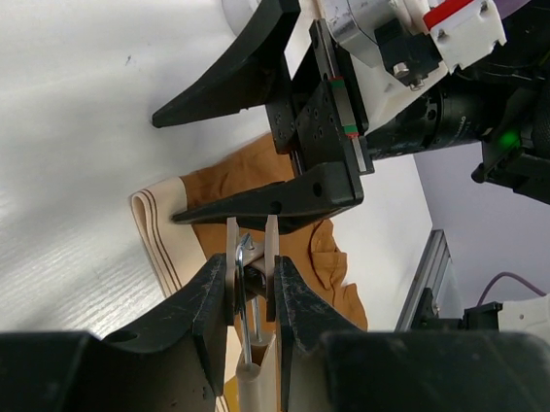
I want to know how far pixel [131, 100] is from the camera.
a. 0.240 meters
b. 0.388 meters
a. 0.240 meters
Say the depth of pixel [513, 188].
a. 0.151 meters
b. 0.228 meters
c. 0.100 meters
b. 0.228 meters
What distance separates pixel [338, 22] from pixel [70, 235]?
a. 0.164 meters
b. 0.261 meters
a. 0.164 meters
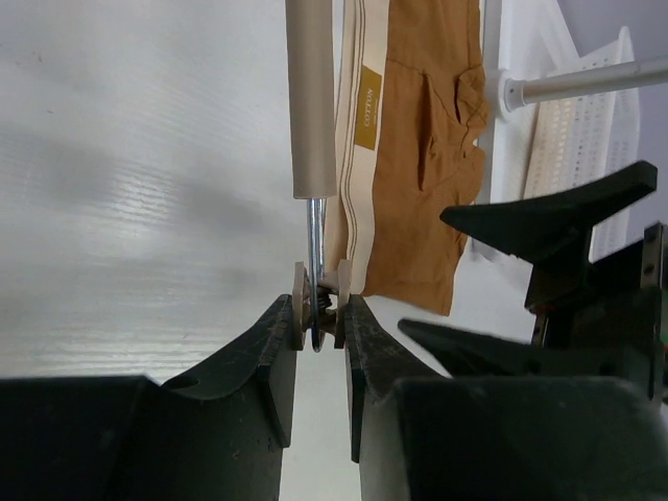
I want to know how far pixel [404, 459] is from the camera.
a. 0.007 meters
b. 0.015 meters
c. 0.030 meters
c. 0.030 meters
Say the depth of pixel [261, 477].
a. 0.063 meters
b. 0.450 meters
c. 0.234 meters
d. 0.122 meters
a. 0.063 meters
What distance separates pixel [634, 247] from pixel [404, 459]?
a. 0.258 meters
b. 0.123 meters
a. 0.258 meters
